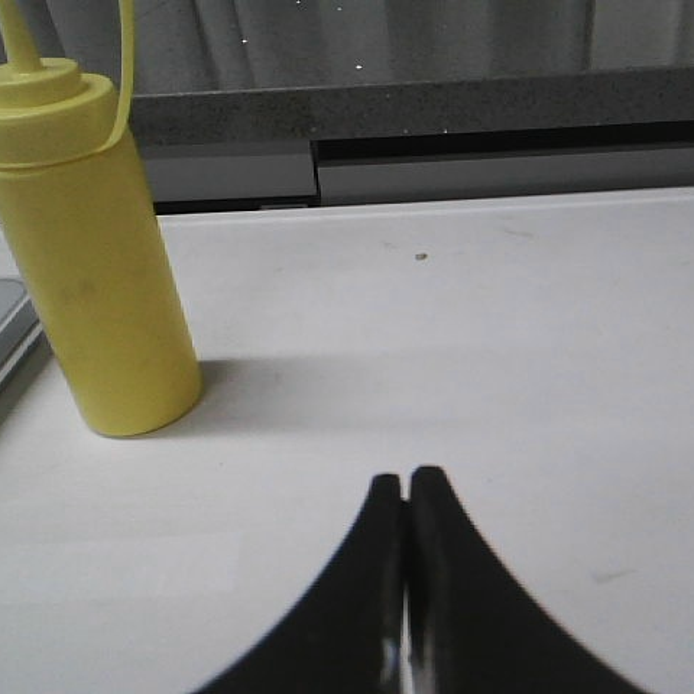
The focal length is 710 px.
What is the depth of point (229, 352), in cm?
41.5
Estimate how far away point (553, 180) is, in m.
0.573
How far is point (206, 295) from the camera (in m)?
0.473
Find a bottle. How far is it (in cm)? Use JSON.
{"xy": [60, 172], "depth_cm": 27.6}
